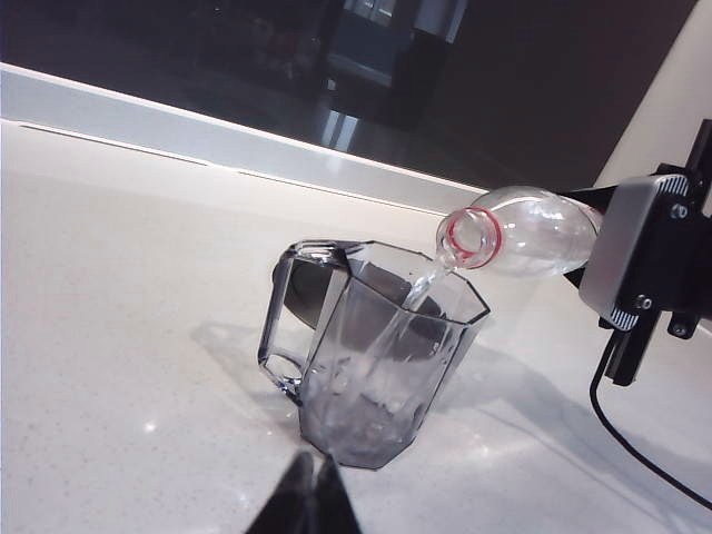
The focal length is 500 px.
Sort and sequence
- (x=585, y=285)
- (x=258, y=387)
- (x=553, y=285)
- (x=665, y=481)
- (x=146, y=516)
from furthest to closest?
(x=553, y=285) > (x=665, y=481) > (x=258, y=387) > (x=585, y=285) > (x=146, y=516)

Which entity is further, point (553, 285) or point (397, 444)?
point (553, 285)

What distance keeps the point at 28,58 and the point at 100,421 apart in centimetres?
47.7

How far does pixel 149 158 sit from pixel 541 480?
52.1cm

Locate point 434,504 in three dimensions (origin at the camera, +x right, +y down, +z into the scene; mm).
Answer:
(36, 125, 268)

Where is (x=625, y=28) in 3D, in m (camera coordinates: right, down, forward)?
(0.419, -0.387, 0.816)

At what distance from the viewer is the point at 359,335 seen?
238 millimetres

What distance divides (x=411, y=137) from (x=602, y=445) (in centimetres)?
52.3

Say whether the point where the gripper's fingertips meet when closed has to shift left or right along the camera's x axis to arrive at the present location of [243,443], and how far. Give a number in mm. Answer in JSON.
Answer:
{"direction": "left", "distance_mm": 53}

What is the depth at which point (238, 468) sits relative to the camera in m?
0.24

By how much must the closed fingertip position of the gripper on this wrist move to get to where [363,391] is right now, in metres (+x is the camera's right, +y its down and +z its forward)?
(0.008, 0.023, 0.155)

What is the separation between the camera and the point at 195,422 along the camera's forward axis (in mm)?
261

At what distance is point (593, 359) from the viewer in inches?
20.31

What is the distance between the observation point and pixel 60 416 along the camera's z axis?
23.6 cm

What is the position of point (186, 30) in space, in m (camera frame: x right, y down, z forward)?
(-0.204, -0.271, 0.579)

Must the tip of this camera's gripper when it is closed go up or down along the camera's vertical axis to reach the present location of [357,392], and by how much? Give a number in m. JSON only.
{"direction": "down", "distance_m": 0.024}

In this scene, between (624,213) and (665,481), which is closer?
(624,213)

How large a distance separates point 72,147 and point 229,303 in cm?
30.5

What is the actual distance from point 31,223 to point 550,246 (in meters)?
0.36

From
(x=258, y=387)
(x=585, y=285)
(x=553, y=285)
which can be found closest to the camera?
(x=585, y=285)

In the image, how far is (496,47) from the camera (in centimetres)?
74.4

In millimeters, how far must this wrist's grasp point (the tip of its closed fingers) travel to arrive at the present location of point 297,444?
187

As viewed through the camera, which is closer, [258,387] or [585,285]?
[585,285]

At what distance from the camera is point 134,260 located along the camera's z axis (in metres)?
0.38

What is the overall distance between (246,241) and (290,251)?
0.759 ft

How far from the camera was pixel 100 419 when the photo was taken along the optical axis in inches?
9.53

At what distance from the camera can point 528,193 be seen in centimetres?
28.6
